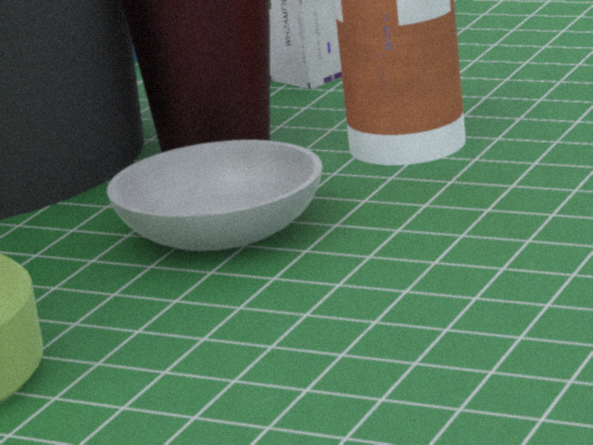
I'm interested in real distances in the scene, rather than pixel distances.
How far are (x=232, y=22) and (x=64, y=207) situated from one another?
118mm

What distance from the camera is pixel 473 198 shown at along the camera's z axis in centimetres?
85.0

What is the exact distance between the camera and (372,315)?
74.4 cm

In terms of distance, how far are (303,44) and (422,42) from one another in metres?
0.150

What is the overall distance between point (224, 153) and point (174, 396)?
0.206 meters

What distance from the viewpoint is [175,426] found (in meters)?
0.673

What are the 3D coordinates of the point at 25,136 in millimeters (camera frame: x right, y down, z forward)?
(-126, -40, 885)

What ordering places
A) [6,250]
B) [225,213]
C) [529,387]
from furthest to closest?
1. [6,250]
2. [225,213]
3. [529,387]

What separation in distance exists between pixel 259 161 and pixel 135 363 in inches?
6.87

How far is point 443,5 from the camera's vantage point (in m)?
0.885

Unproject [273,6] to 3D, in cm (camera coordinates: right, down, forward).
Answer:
(-1.2, -11.7, 103.0)

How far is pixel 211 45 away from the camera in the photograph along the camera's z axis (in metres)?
0.893

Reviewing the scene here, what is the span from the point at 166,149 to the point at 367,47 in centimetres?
11.6

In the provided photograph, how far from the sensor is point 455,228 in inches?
32.27

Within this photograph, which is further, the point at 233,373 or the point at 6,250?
the point at 6,250

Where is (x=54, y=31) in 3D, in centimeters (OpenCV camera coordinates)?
(-11.2, -8.9, 88.2)

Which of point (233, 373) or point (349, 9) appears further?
point (349, 9)

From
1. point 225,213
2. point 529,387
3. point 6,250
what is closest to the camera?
point 529,387

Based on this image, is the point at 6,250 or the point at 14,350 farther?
the point at 6,250

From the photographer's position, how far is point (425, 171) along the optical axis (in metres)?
0.891

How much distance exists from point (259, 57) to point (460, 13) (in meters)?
0.261

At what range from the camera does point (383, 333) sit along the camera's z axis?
28.64 inches

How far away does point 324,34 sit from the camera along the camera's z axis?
102.8 centimetres
